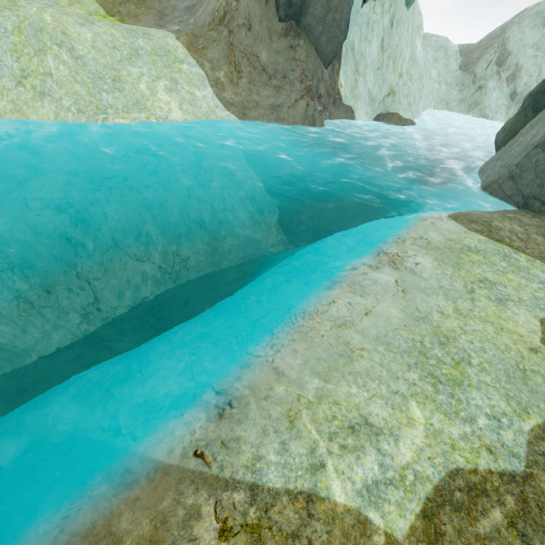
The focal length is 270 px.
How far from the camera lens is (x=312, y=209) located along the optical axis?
19.4 meters

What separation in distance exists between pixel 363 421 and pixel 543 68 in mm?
54135

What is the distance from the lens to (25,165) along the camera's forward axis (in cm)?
1134

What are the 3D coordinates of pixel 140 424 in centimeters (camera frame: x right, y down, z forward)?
(-205, 237, 424)

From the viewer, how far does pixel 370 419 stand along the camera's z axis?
408 centimetres

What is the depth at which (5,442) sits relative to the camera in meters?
4.71

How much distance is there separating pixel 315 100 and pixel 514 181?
1341cm

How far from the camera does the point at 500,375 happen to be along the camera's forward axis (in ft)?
16.8

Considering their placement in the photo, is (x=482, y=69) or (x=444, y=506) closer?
(x=444, y=506)

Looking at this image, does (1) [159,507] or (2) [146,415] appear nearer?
(1) [159,507]

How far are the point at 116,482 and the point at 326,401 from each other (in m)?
3.01

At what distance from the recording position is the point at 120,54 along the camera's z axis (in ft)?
46.9

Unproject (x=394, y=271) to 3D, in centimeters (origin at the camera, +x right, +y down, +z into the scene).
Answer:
(325, -3, 725)

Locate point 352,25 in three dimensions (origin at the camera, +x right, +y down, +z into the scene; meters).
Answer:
(5.83, -18.04, 19.94)

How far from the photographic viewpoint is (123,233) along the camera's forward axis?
12.4m

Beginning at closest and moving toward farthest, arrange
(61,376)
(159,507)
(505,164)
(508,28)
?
(159,507), (61,376), (505,164), (508,28)

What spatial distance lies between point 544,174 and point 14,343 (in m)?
22.1

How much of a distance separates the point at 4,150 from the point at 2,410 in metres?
10.1

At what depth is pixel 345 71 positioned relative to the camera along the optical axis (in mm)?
21109

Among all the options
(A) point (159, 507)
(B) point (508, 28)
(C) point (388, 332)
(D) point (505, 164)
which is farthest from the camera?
(B) point (508, 28)

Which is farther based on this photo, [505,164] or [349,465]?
[505,164]

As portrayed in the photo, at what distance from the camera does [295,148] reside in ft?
60.6

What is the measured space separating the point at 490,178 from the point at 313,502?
16725 millimetres
